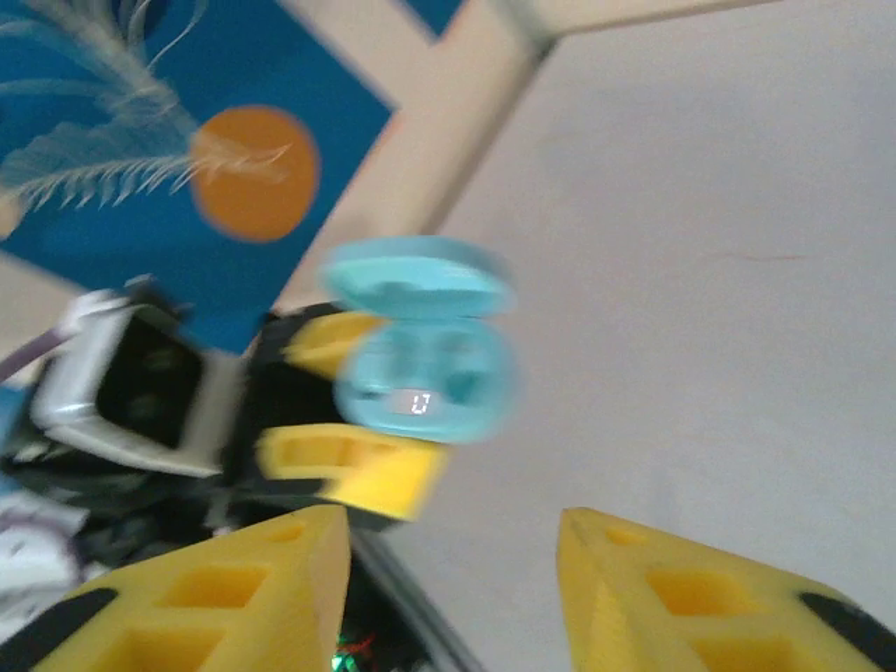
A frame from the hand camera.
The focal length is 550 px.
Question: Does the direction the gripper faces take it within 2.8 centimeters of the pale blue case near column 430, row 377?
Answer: Yep

